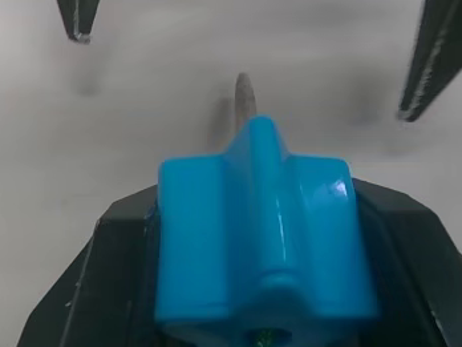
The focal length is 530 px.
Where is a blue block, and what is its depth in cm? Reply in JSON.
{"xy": [263, 238], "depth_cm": 6.8}
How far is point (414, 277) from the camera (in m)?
0.065
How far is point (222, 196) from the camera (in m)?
0.081
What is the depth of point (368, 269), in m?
0.075
